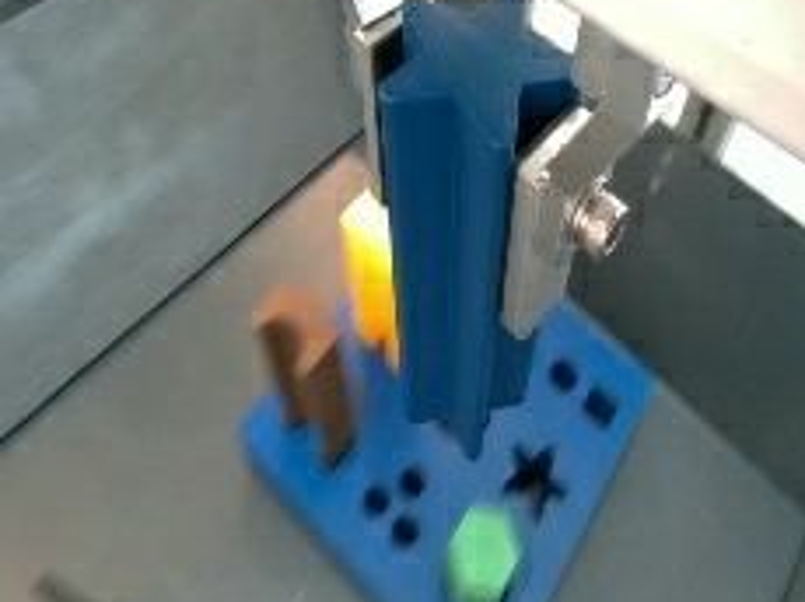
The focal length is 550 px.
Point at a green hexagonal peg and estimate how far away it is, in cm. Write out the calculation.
Location: (484, 551)
Edge pixels: (449, 550), (514, 576)
Size in pixels = √((514 − 449)² + (576 − 550)²) = 70 px
Real size ≈ 3.9 cm
Depth = focal length × real size ÷ size in pixels = 550 × 3.9 ÷ 70 = 30.6 cm
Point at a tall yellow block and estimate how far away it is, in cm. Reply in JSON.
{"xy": [365, 236], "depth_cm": 35.1}
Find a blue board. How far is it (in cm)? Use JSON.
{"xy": [390, 512], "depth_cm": 37.8}
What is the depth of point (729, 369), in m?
0.432
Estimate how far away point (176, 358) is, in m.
0.483
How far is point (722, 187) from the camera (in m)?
0.380
